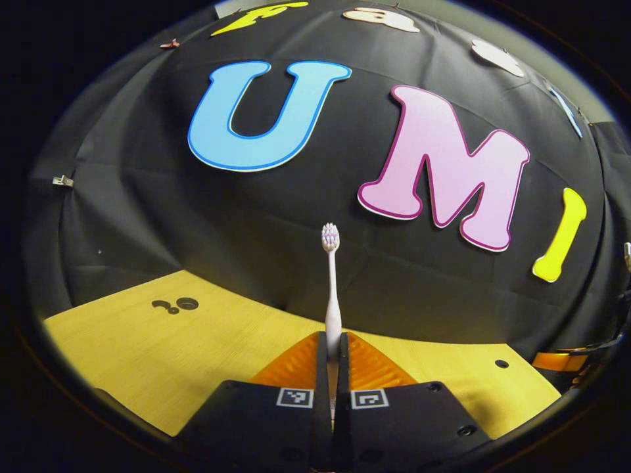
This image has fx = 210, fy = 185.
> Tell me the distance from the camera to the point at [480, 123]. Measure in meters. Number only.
0.268
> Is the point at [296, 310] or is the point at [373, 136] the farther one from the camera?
point at [296, 310]
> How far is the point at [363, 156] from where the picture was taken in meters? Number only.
0.333
